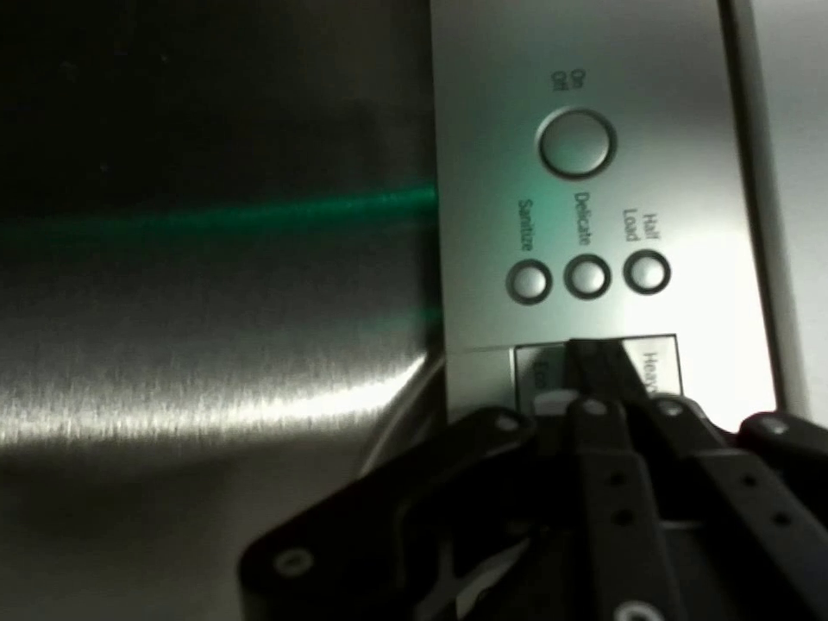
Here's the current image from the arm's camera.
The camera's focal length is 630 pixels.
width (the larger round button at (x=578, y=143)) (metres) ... 0.02
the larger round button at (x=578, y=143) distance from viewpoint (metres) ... 0.19
